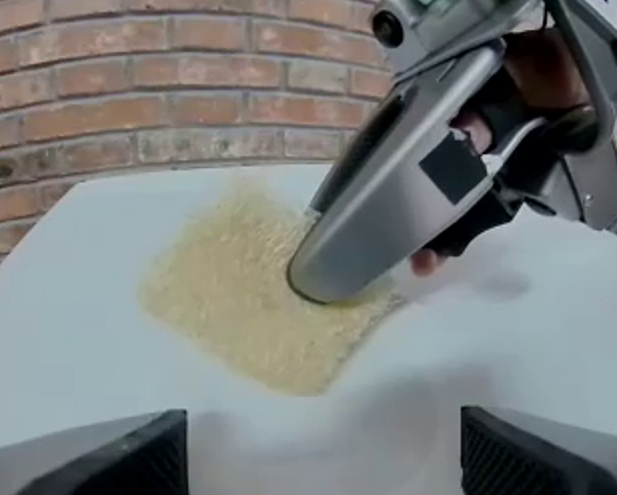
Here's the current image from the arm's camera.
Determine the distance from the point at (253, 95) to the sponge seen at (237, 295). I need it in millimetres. 457 mm.
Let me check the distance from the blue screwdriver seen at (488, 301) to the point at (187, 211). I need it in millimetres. Blue screwdriver not found.
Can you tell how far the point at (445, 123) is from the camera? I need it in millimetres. 98 mm.
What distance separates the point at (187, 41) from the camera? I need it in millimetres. 408 mm.
